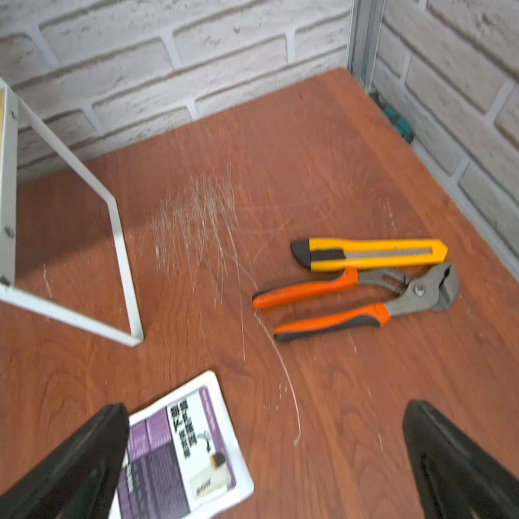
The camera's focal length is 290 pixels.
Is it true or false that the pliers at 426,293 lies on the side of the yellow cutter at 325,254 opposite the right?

false

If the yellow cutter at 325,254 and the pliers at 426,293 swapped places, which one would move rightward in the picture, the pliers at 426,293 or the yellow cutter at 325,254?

the yellow cutter

